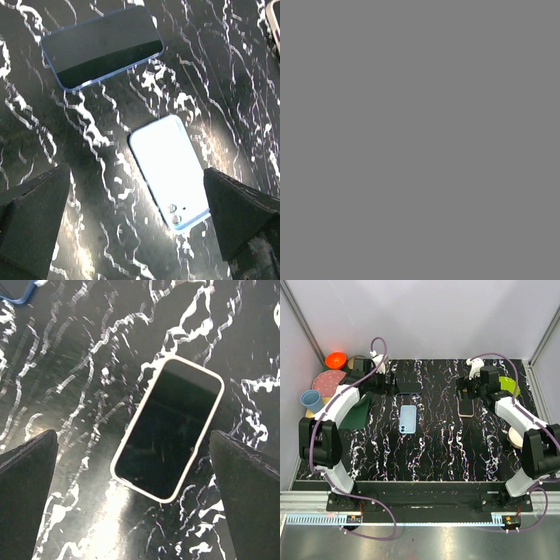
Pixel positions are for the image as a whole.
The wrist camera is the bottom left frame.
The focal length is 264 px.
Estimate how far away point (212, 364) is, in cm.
30.6
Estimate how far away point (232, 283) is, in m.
0.321
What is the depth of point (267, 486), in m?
0.083
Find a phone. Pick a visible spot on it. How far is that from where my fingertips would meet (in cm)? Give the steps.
Where the fingertips would meet: pixel (132, 436), depth ≈ 14.9 cm
Phone: pixel (169, 429), depth ≈ 28.6 cm
Ahead = object depth − fingertip depth = 28.6 − 14.9 = 13.7 cm
Right of the fingertips ≈ 3.8 cm
Down from the fingertips ≈ 1.1 cm
Total distance = √(ahead² + right² + down²) = √(13.7² + 3.8² + 1.1²) = 14.3 cm
